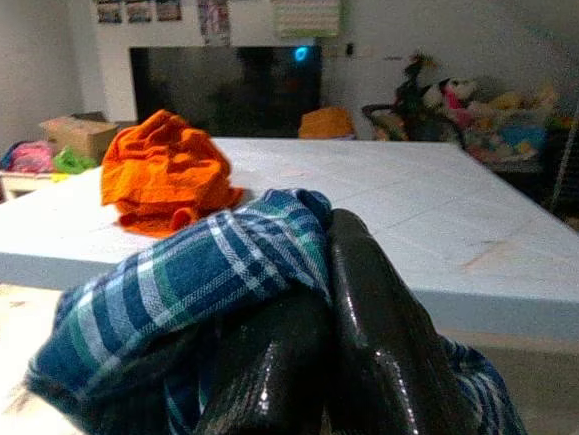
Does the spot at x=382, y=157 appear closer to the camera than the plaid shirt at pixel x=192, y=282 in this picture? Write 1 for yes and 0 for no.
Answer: 0
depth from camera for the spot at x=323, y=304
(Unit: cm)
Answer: The depth of the spot at x=323, y=304 is 6.6 cm.
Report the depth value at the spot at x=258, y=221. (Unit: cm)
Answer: Measured from the camera, the spot at x=258, y=221 is 7.5 cm away.
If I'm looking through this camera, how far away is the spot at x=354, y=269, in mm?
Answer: From where the picture was taken, the spot at x=354, y=269 is about 69 mm away.
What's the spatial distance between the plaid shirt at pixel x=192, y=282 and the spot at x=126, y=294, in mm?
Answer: The actual distance between the plaid shirt at pixel x=192, y=282 and the spot at x=126, y=294 is close to 13 mm.
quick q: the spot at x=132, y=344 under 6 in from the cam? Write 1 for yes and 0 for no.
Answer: 1
